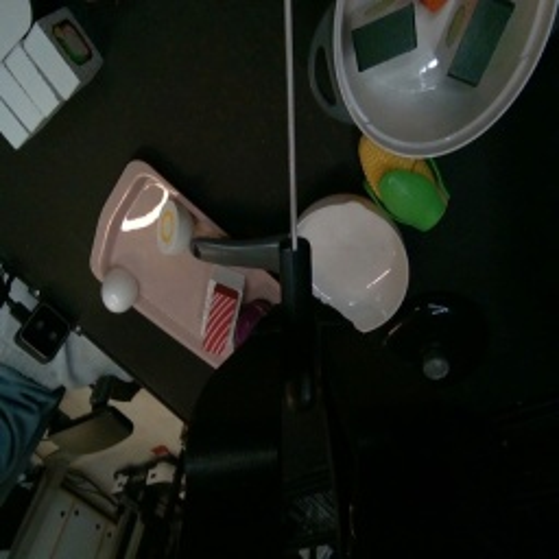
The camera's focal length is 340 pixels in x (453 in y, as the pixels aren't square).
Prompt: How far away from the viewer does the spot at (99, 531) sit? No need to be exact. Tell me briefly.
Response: Maybe 263 cm.

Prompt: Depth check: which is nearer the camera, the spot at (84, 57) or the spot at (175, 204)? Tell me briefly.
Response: The spot at (84, 57) is nearer the lens.

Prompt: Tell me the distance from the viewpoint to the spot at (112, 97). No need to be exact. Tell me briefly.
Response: Estimated at 30 cm.

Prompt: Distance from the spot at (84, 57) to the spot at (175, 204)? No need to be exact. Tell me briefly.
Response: It comes to 11 cm.

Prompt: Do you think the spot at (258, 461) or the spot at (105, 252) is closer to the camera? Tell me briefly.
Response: The spot at (258, 461) is nearer.

